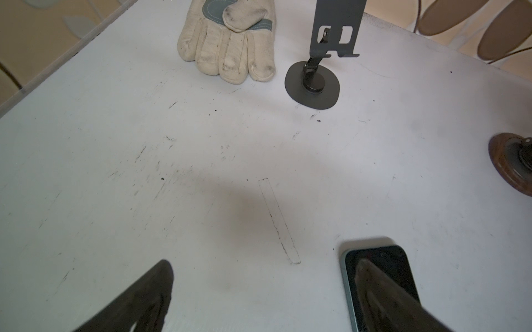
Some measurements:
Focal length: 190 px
### How far should I advance the hand so its fingertips are level with the flat-lying phone at <403, 264>?
About 0.067 m.

### Is the flat-lying phone at <403, 264> rightward of where the gripper currently is? Yes or no?
Yes.

